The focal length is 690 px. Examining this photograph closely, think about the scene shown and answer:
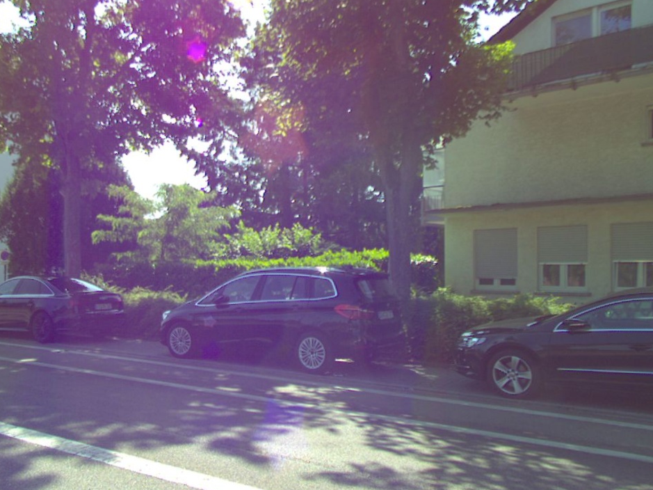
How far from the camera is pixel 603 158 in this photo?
18934 mm

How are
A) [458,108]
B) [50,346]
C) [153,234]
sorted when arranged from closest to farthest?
[458,108] → [50,346] → [153,234]

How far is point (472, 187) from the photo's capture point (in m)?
21.1

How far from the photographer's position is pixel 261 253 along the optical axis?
82.6ft

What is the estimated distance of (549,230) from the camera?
779 inches

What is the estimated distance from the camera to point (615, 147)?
18.8m

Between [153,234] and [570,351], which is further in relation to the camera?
[153,234]

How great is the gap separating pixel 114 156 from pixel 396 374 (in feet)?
41.2

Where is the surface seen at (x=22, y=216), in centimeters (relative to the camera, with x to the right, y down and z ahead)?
(-1089, -102, 2356)

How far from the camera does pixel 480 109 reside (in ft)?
39.3

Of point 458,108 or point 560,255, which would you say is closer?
point 458,108

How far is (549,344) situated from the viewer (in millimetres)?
9018

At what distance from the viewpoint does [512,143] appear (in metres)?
20.4

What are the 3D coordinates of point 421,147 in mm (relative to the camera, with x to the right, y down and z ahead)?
(1678, -1731, 13234)

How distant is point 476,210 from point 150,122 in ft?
30.3

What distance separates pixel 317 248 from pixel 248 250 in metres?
2.49

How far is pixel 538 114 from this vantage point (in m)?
20.0

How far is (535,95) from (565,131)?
1.46 m

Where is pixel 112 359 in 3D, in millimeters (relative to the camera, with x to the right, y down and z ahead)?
(-3830, 2003, 11981)

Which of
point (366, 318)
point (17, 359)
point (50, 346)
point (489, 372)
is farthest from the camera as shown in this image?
point (50, 346)

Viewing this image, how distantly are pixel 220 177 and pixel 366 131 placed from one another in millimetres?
23689

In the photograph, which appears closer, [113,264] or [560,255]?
[560,255]

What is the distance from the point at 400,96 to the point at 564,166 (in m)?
8.63
